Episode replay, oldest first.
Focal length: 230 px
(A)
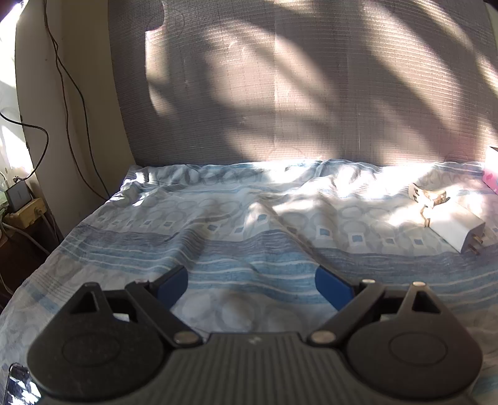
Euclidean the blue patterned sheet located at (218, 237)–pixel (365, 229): 6.2 in
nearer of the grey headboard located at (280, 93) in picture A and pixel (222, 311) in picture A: pixel (222, 311) in picture A
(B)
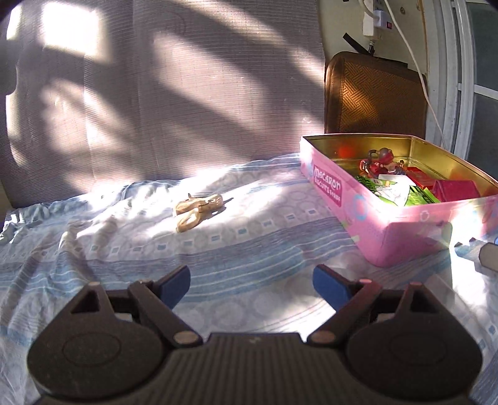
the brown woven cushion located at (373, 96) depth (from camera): 16.8 in
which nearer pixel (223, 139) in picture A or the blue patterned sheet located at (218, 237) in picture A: the blue patterned sheet located at (218, 237) in picture A
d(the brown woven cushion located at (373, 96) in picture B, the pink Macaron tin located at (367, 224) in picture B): 14.9 in
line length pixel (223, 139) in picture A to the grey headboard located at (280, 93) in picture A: 5.0 in
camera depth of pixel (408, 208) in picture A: 9.6 in
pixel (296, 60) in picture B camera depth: 14.8 in
